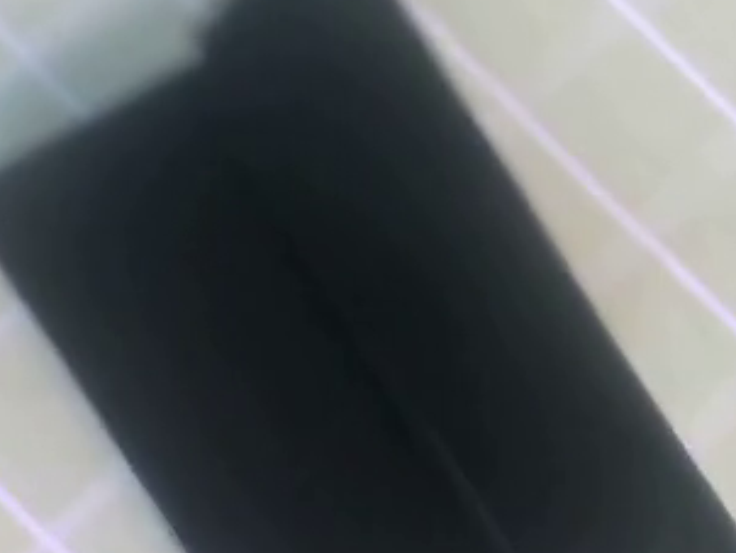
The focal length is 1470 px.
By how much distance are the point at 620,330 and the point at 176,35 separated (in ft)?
0.458

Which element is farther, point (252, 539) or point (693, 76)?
point (693, 76)

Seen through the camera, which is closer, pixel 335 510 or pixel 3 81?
pixel 335 510

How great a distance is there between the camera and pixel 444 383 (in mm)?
336

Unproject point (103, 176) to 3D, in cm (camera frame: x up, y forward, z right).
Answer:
(2.4, 35.8, -6.3)

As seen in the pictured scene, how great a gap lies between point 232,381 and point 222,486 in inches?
0.97

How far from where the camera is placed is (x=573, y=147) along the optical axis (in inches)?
15.48

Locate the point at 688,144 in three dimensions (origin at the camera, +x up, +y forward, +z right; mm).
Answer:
(35, 394, 85)

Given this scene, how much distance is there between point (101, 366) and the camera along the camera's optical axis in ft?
1.147

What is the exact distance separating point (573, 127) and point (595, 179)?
0.049 feet

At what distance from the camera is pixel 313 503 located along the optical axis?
34.0cm

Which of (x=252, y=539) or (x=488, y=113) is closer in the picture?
(x=252, y=539)

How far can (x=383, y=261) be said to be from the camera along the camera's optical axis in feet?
1.166

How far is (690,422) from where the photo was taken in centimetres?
38.0

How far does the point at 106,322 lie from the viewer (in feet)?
1.149

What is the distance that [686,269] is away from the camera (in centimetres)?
38.8

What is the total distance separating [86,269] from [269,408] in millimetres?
55

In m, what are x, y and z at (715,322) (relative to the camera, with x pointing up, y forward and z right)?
(-0.012, 0.385, 0.091)

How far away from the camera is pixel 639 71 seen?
1.301 ft

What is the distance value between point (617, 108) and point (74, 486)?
17.2 centimetres
